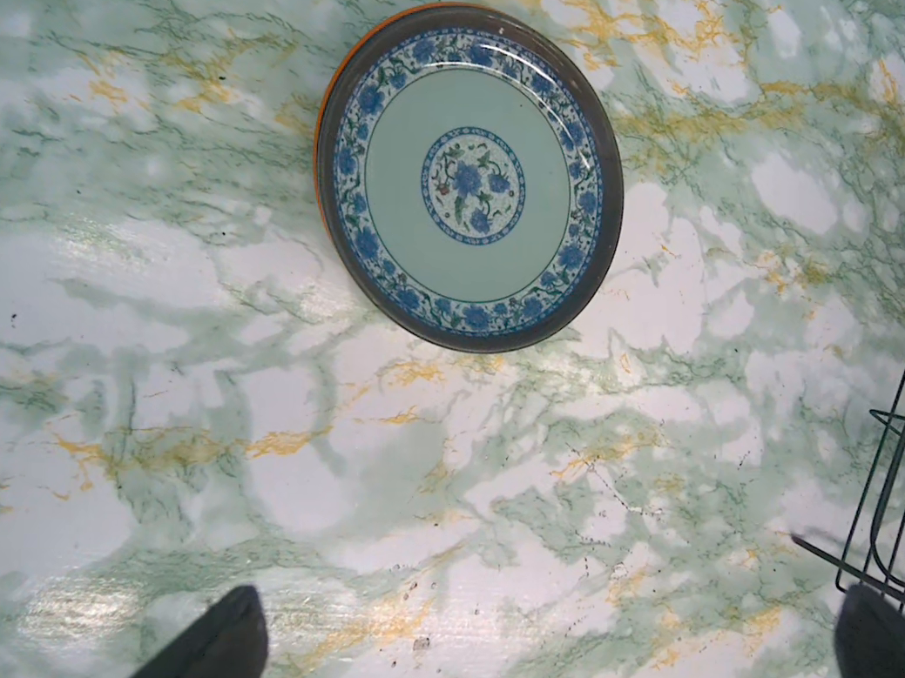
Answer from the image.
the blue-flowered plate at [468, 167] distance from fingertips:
22 cm
